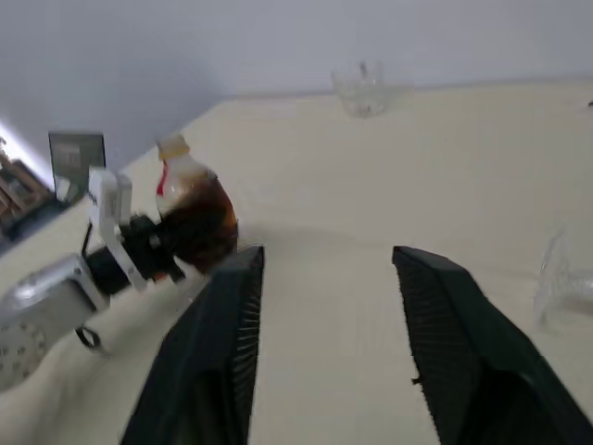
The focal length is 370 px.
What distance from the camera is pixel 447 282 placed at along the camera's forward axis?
0.243ft

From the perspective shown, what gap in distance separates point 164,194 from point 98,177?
60 mm

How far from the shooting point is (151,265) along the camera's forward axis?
0.36m

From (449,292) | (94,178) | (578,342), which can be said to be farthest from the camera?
(94,178)

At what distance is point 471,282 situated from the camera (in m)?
0.07

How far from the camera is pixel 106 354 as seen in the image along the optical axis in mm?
377

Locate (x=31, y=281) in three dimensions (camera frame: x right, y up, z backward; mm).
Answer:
(-236, -56, -331)

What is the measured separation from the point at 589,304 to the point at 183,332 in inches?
12.91

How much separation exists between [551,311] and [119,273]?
0.37 meters

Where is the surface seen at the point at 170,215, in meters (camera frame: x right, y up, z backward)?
(-0.120, 0.005, -0.367)

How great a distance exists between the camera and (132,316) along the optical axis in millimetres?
411

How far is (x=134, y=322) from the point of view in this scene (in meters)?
0.40

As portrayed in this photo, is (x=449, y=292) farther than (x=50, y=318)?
No

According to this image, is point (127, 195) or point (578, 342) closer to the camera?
point (578, 342)

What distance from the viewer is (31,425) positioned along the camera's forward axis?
1.099 feet

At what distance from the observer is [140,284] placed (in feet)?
1.16

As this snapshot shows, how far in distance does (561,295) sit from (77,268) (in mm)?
411
